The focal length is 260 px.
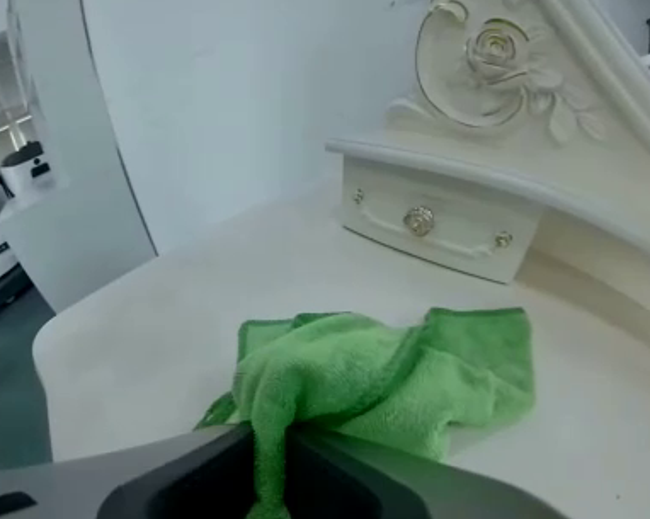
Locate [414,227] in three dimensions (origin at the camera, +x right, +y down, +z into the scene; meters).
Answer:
(0.071, -0.026, 0.206)

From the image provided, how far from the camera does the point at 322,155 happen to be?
41.6cm

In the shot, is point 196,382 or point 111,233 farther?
point 111,233

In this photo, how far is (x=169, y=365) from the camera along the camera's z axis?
133mm

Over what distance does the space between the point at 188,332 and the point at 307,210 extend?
0.22 metres

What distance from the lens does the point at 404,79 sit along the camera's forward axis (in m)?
0.30

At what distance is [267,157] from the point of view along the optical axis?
47.7 cm

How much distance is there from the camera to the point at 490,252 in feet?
0.65

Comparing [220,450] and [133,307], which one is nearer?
[220,450]

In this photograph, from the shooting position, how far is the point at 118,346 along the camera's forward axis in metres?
0.14

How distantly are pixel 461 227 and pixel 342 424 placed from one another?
6.85 inches

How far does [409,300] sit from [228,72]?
1.675 ft

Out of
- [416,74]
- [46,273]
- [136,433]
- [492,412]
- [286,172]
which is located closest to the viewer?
[136,433]

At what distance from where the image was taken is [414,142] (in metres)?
0.27

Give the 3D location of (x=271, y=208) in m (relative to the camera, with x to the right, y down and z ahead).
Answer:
(-0.069, -0.069, 0.336)

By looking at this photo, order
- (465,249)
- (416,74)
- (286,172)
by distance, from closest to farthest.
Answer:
(465,249) < (416,74) < (286,172)

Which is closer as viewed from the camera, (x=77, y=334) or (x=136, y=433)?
(x=136, y=433)

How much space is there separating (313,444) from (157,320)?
5.98 inches

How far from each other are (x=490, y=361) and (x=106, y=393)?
240 millimetres

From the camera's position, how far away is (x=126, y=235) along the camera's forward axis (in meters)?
0.99

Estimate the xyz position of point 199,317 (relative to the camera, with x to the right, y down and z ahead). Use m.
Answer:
(-0.091, 0.041, 0.169)

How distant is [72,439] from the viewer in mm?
78

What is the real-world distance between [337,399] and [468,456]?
77mm
